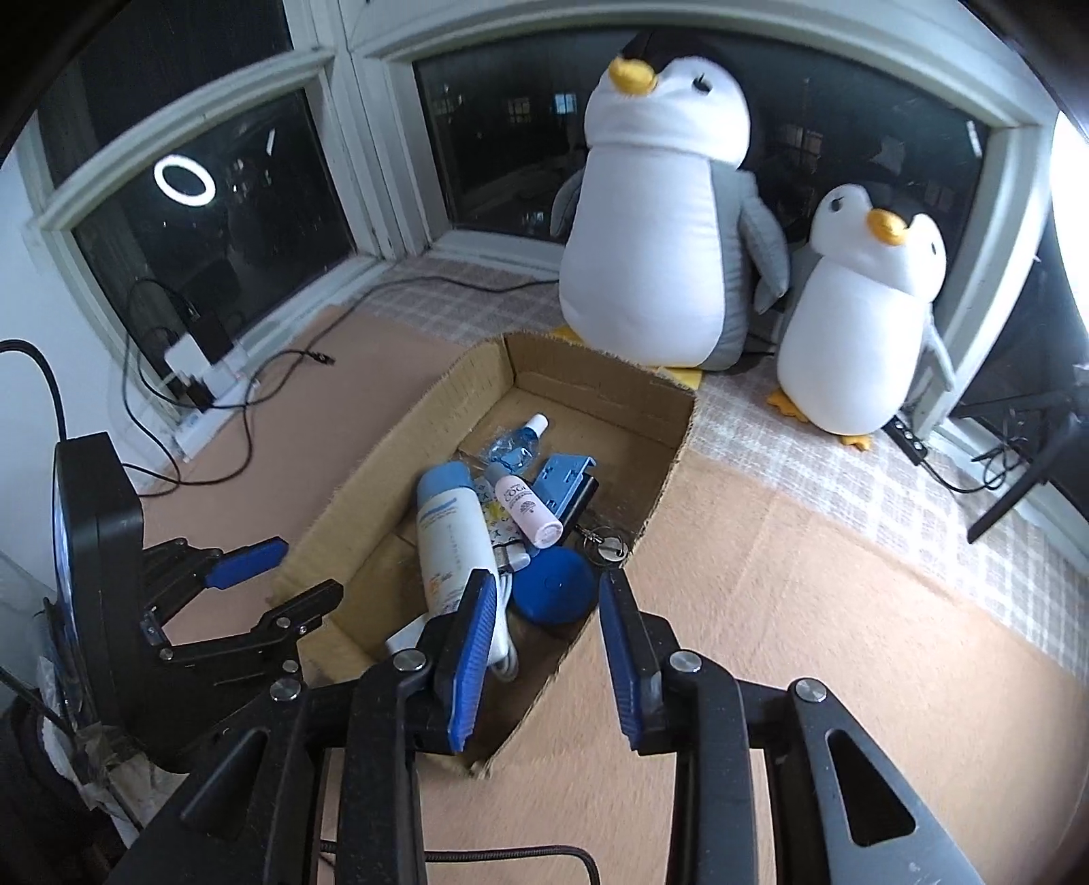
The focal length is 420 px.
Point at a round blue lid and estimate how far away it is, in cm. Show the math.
Pixel: (553, 591)
Opposite edges: (525, 615), (586, 562)
Size in pixels = sqrt((586 - 525)**2 + (615 - 562)**2) = 81 px
Actual size ~ 4.9 cm
Depth = focal length * actual size / size in pixels = 420 * 4.9 / 81 = 25.4 cm
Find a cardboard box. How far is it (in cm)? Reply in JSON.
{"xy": [618, 413], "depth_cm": 31.9}
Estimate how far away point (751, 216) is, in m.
0.241
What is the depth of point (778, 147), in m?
0.244
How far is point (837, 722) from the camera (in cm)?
5.2
